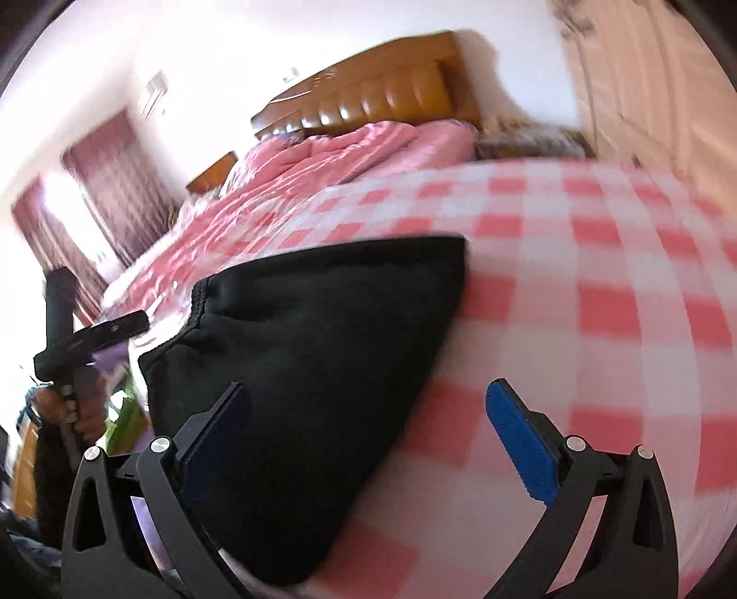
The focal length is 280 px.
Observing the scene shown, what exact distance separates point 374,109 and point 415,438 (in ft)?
5.680

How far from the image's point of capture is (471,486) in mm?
129

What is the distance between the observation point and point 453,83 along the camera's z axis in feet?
3.720

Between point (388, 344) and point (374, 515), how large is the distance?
11.0 centimetres

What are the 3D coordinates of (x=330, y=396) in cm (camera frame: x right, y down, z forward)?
(-2.4, 5.2, 15.8)

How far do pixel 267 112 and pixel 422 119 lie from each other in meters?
1.296

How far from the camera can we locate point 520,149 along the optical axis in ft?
3.350

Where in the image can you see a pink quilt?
(332, 157)

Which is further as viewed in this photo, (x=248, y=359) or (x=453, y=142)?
(x=453, y=142)

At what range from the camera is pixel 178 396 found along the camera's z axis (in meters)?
0.192

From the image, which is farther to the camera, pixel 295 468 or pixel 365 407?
pixel 365 407

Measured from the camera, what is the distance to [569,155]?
0.898 metres

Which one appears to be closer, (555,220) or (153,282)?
(555,220)

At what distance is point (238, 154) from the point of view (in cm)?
231.4

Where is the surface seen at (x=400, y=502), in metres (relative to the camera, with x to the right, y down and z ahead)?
(0.017, 0.115, 0.138)

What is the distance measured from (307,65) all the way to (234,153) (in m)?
1.319

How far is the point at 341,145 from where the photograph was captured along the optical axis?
51.11 inches

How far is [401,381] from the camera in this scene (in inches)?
6.69
